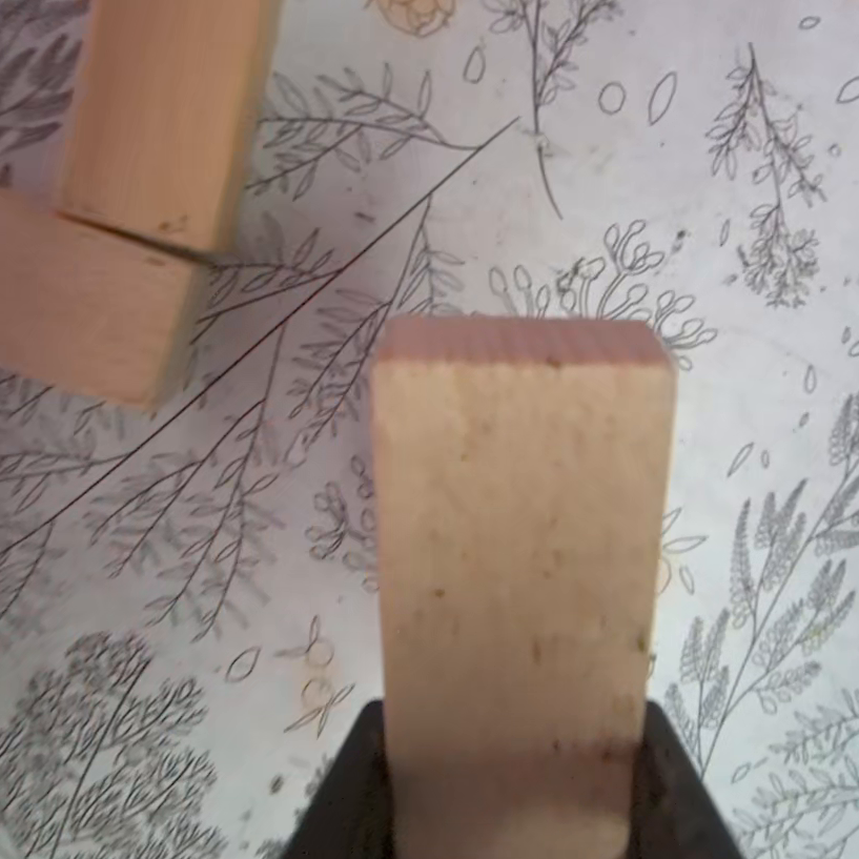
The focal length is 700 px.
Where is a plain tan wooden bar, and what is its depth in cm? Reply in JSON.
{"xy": [519, 547], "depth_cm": 6.9}
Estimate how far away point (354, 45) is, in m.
0.14
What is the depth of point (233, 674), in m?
0.15
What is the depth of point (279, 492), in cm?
15.0
